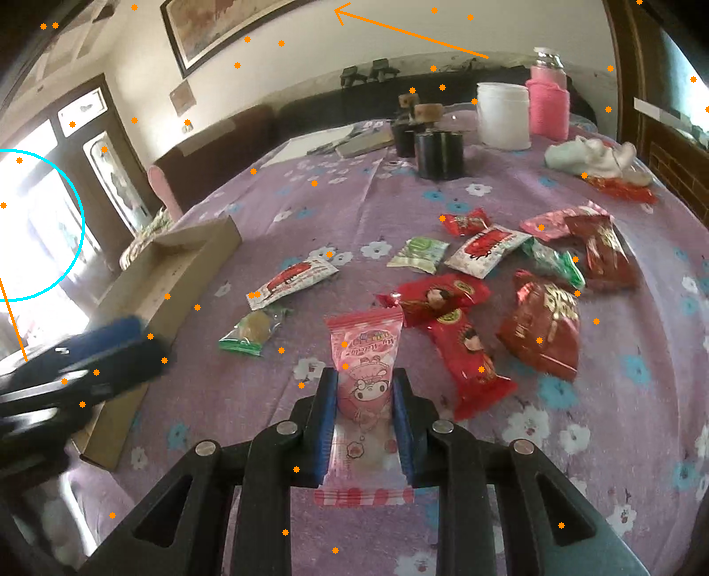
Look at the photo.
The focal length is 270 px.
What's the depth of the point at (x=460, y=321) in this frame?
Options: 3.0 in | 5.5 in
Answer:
5.5 in
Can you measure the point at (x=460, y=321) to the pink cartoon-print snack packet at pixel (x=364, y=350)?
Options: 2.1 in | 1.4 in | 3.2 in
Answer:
2.1 in
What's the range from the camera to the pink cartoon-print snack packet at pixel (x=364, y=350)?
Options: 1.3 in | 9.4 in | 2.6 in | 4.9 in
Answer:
4.9 in
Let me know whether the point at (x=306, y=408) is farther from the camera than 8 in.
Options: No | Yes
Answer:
No
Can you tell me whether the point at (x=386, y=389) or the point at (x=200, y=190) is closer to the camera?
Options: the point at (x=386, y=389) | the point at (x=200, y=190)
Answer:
the point at (x=386, y=389)
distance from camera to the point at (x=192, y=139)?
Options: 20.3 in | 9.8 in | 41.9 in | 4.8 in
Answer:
41.9 in
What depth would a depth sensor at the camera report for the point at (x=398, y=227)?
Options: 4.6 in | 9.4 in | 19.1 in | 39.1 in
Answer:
9.4 in
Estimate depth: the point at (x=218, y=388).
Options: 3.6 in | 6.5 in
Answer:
6.5 in
